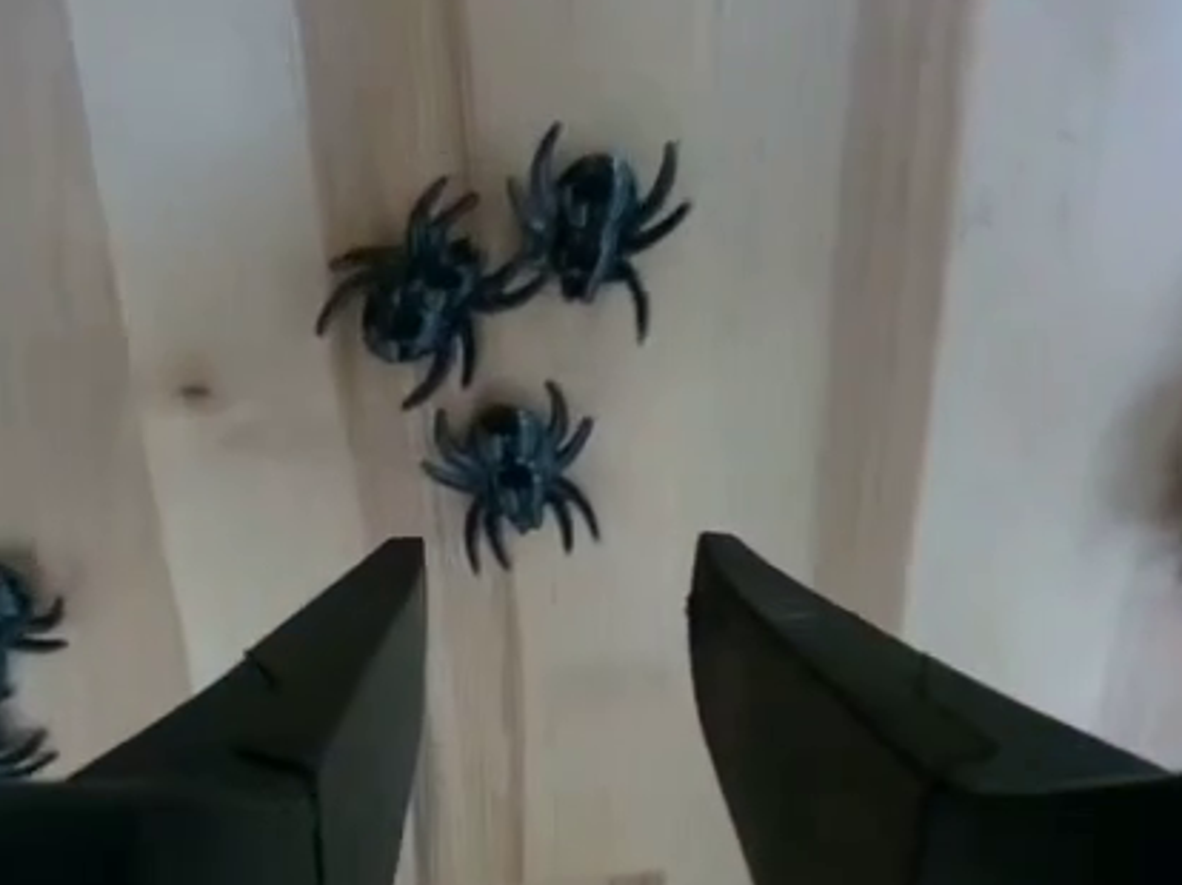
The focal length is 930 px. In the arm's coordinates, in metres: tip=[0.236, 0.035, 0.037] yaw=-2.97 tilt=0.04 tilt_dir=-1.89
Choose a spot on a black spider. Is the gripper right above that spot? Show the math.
Black spider: pixel (515, 452)
Where the gripper would land: (547, 461)
Offset right in the image: about -0.005 m
Offset up in the image: about 0.002 m
Image right, in the arm's axes = (cos(yaw), sin(yaw)) = (cos(-2.97), sin(-2.97)) = (-0.985, -0.171)
Image up, in the arm's axes = (-sin(yaw), cos(yaw)) = (0.171, -0.985)
Move = offset right * image right + offset up * image up = -0.005 * (-0.985, -0.171) + 0.002 * (0.171, -0.985) = (0.005, -0.001) m
Target = tip + move = (0.236, 0.035) + (0.005, -0.001) = (0.241, 0.034) m
Distance to move = sqrt(0.005^2 + (-0.001)^2) = 0.005 m
Lined up (within 0.02 m)? 0.005 < 0.02, so yes
